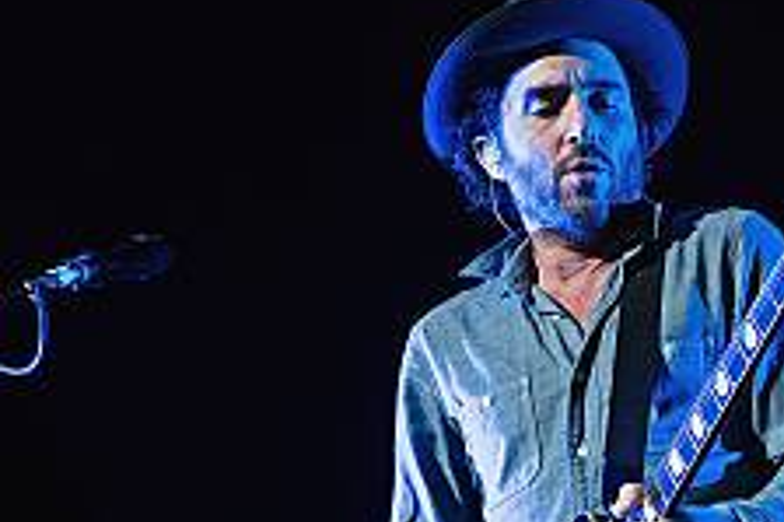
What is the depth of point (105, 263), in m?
8.758
